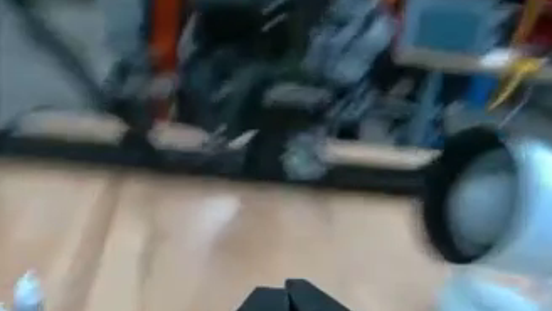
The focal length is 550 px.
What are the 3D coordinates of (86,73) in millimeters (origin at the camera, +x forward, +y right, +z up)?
(626, -220, 95)

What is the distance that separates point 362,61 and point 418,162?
1549 mm

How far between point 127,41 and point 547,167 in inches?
95.55

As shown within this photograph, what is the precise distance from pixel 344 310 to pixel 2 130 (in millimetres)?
691

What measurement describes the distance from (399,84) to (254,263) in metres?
2.079

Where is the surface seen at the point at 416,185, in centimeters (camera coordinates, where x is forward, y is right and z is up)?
(73.9, 18.4, -4.2)

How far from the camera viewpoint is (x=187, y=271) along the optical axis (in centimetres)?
49.6

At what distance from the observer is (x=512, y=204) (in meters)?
0.423

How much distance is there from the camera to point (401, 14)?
90.70 inches

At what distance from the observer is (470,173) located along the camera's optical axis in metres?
0.465

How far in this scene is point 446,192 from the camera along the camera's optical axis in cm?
47.3

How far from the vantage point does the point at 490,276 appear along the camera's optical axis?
1.898 feet

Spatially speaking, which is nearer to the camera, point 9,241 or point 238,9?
point 238,9

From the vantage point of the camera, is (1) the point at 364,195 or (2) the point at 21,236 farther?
(1) the point at 364,195

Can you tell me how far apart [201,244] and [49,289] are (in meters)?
0.158

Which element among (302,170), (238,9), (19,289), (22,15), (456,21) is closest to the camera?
(19,289)

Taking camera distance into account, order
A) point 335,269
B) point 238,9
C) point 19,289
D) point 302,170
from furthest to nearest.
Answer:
point 302,170 > point 335,269 > point 238,9 > point 19,289

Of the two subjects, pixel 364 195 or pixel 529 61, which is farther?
pixel 529 61

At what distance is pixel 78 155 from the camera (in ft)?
2.176

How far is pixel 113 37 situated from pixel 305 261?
2317 millimetres

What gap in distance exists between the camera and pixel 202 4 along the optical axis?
0.455m

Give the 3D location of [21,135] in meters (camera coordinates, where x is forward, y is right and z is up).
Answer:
(0.667, -0.322, 0.026)

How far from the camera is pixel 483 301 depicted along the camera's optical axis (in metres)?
0.505
